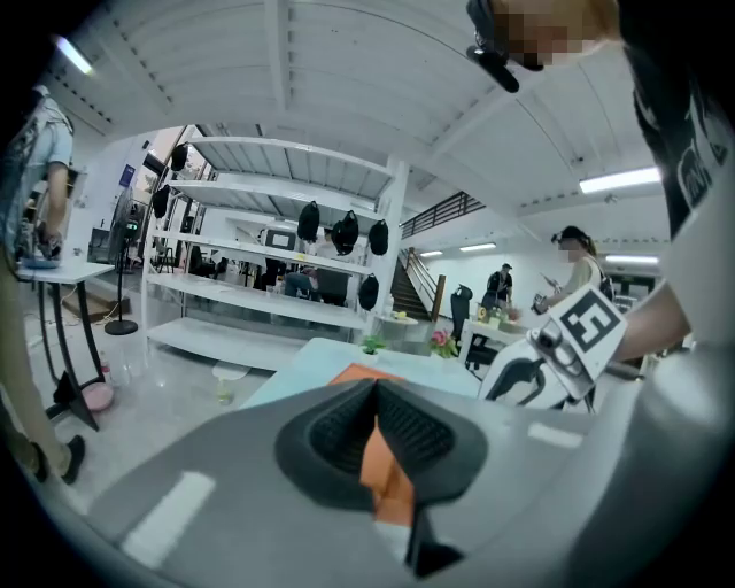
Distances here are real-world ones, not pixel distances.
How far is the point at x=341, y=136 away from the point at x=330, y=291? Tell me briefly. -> Best guess: 1.84 m.
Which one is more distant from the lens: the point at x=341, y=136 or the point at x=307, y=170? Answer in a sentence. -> That would be the point at x=341, y=136.
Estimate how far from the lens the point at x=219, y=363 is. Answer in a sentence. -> The point at x=219, y=363 sits about 1.13 m away.
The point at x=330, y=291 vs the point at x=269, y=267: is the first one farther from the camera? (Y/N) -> N
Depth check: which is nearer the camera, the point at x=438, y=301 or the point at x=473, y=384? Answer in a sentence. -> The point at x=473, y=384 is closest.
